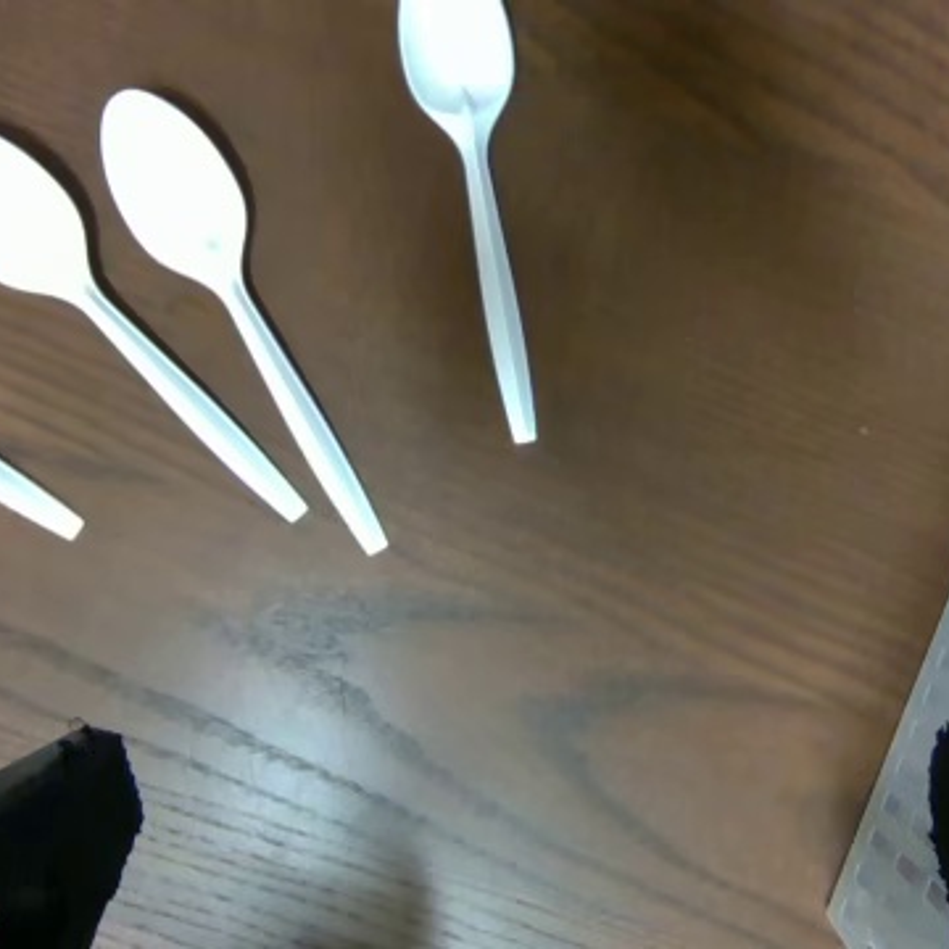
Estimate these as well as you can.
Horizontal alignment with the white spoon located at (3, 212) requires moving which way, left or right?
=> Pretty sure it's left.
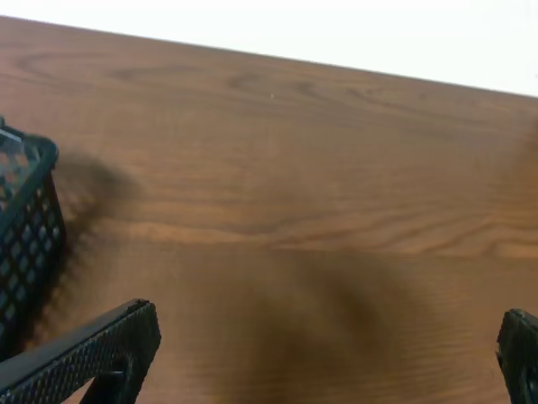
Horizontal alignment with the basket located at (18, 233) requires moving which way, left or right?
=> Pretty sure it's left.
